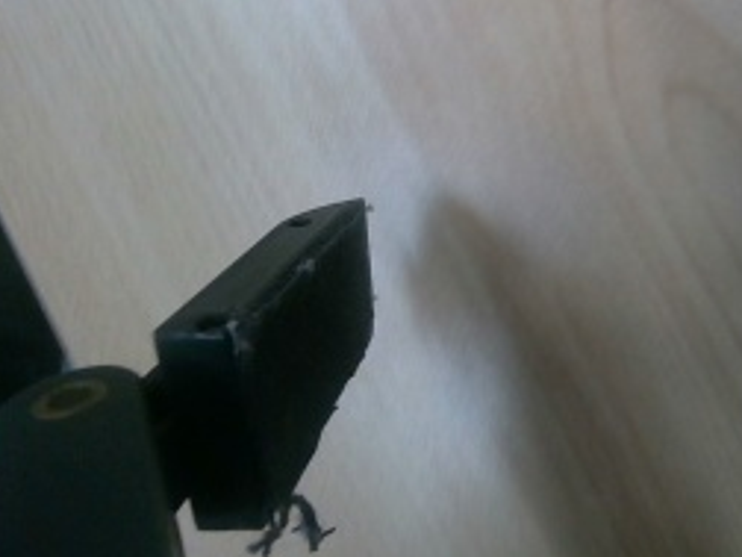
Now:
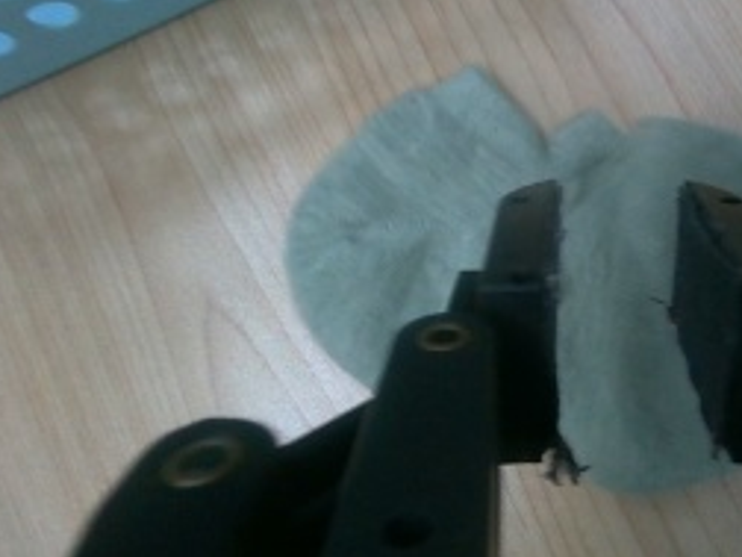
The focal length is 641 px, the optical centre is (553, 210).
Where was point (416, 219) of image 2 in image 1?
out of view
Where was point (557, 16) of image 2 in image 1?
out of view
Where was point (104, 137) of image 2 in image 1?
out of view
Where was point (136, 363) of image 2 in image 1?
out of view
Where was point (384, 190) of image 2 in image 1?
out of view
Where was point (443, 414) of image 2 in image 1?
on the gripper
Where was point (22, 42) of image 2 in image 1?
out of view
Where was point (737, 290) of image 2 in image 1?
on the gripper
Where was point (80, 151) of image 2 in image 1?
out of view
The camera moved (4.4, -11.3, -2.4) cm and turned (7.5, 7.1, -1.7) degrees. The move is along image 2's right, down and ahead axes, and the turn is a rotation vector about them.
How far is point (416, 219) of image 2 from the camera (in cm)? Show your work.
Same point in image 1: out of view, so can't triangulate
Estimated depth ≈ 15.0 cm
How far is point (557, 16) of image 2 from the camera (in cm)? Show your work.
Same point in image 1: out of view, so can't triangulate
Estimated depth ≈ 16.9 cm
